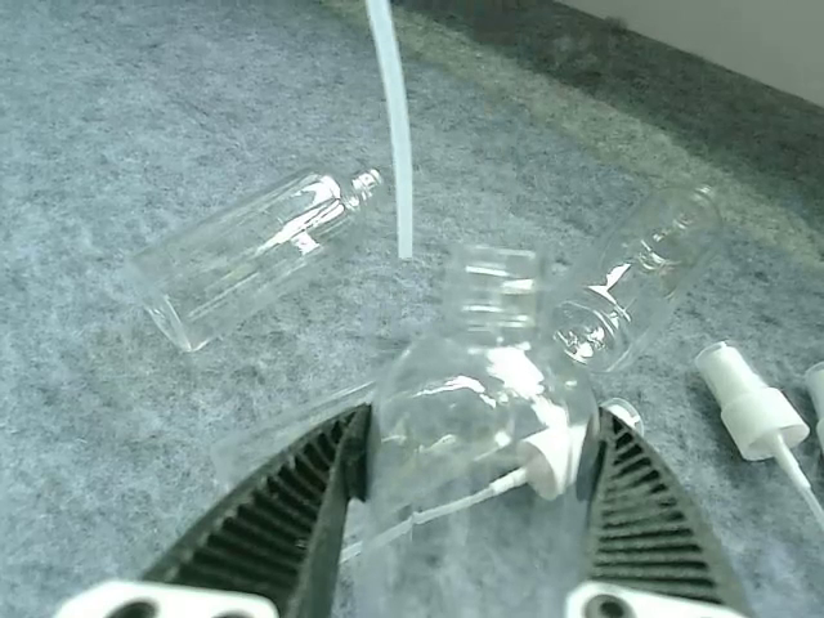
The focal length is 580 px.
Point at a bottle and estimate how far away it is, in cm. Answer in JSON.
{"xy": [207, 277], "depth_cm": 24.9}
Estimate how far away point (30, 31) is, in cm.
37.4
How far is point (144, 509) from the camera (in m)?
0.185
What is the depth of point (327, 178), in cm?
29.7
